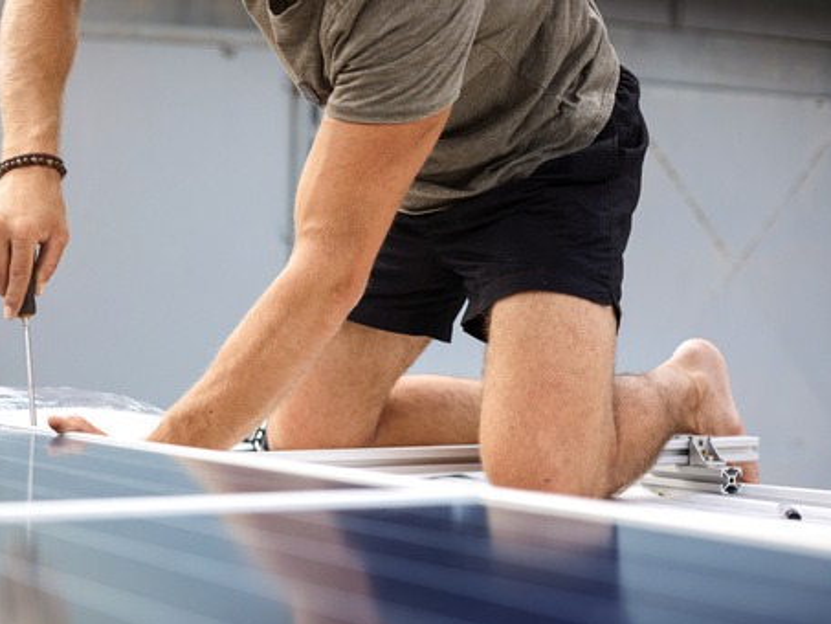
The distance between the lens and the screwdriver at (28, 347) is 2.64 m.
The length of the screwdriver at (28, 347) is about 0.20 m.
